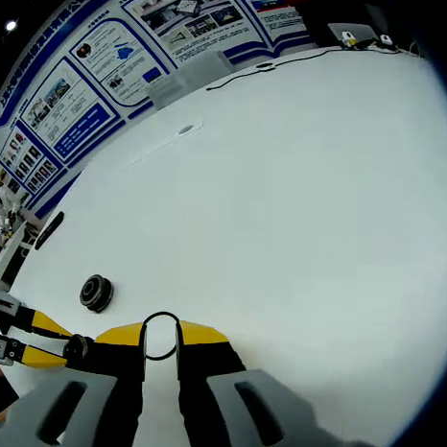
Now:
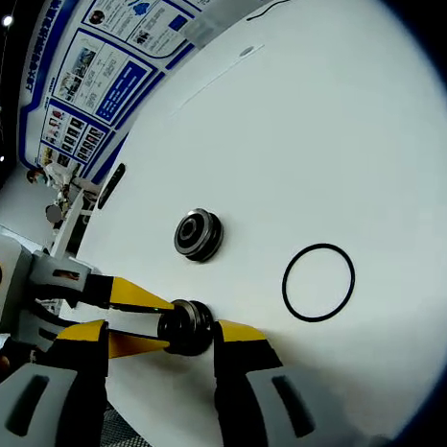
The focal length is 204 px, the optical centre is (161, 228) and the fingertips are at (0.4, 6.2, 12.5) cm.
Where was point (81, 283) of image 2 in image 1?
[14, 311]
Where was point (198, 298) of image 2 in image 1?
[90, 336]
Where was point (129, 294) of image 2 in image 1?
[42, 323]
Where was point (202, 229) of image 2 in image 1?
[97, 290]
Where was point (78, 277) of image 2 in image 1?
[12, 306]
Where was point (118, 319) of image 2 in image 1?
[36, 340]
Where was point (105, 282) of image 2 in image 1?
[30, 313]
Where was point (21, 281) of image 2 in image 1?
out of view
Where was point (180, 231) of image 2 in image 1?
[84, 288]
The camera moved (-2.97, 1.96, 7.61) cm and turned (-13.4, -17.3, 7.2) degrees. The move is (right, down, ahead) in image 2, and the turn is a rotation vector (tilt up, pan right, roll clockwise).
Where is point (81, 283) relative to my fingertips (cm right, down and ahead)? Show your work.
In image 1: (14, 311)
Lens distortion: too large to triangulate
Depth by eye ≈ 14.2 cm
Right of the camera ≈ -6.1 cm
Down from the camera ≈ 4.2 cm
From the fingertips = (right, down, depth) − fingertips = (-6.1, 4.2, 14.2) − (0.4, 6.2, 12.5) = (-6.5, -2.0, 1.7) cm
Would the fingertips close on that exact spot? no
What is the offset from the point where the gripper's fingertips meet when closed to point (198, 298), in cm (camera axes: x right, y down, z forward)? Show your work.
In image 1: (90, 336)
Lens distortion: too large to triangulate
Depth by eye ≈ 15.0 cm
Right of the camera ≈ 2.9 cm
Down from the camera ≈ 5.5 cm
From the fingertips = (right, down, depth) − fingertips = (2.9, 5.5, 15.0) − (0.4, 6.2, 12.5) = (2.5, -0.7, 2.5) cm
Would the fingertips close on that exact spot? no
